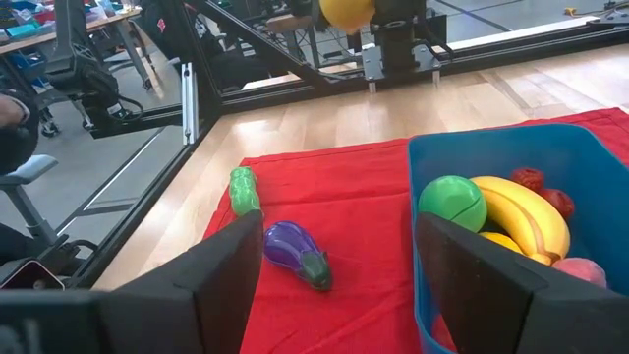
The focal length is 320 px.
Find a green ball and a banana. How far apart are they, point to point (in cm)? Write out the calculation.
Green ball: pixel (452, 201), depth ≈ 22.8 cm
Banana: pixel (527, 212), depth ≈ 22.1 cm
Gap across the image ≈ 5.0 cm
Depth gap = 22.8 − 22.1 = 0.7 cm
Total distance = √(gap across the image² + depth gap²) = √(5.0² + 0.7²) = 5.0 cm
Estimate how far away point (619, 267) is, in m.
0.189
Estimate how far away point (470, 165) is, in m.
0.268
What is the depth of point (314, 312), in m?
0.228
